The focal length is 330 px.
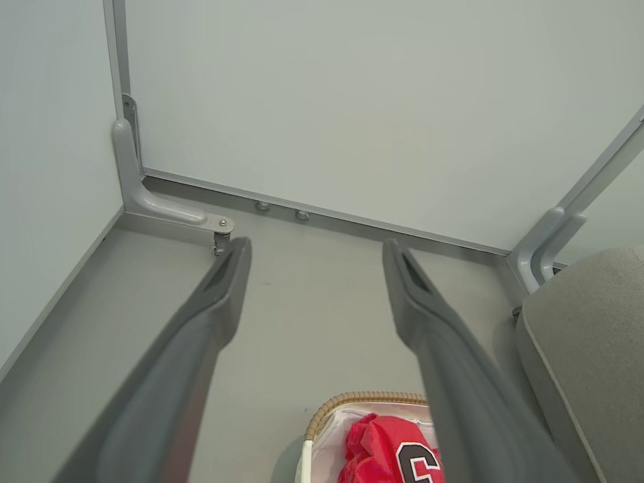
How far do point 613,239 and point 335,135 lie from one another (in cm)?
74.5

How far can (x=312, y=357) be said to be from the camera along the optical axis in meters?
0.564

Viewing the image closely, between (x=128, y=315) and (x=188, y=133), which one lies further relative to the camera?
(x=188, y=133)

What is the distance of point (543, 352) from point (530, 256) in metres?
0.331

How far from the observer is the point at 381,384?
567 mm

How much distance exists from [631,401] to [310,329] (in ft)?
1.497

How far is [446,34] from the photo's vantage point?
0.512m

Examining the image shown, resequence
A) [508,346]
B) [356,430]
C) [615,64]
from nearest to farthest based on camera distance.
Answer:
1. [356,430]
2. [615,64]
3. [508,346]

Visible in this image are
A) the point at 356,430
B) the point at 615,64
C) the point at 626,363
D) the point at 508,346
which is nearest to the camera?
the point at 356,430

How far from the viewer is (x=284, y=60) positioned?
0.529 meters

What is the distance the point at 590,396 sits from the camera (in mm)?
481

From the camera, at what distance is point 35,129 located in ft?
1.035

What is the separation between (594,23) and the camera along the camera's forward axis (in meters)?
0.505

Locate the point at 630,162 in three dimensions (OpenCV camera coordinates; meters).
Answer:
(0.637, -0.164, 0.681)

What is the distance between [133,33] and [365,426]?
2.131 ft

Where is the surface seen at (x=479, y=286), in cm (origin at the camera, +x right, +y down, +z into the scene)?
(38.3, 11.0, 82.1)

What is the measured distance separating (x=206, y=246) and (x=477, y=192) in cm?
58.3

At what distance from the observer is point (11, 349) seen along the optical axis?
35.6 centimetres

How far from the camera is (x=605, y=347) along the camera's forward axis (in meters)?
0.477

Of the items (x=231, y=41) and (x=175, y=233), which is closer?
(x=231, y=41)

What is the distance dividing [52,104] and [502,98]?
670 mm

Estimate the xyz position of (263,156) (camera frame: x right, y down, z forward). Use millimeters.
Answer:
(-116, -168, 648)

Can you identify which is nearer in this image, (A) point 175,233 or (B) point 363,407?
(B) point 363,407
